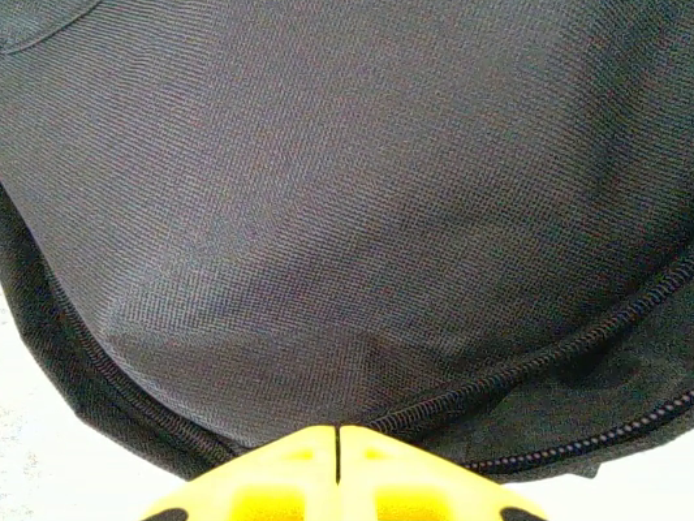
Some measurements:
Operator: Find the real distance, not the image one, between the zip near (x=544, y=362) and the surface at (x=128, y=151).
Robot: 123 millimetres
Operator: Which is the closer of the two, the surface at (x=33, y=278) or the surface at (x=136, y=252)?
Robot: the surface at (x=136, y=252)
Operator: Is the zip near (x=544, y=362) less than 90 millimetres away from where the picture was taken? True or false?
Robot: false
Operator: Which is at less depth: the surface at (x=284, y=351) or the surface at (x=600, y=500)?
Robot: the surface at (x=284, y=351)
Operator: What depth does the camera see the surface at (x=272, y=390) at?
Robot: 134 millimetres
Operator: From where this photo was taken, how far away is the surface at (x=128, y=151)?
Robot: 139 millimetres
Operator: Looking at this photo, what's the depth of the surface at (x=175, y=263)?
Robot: 131 millimetres
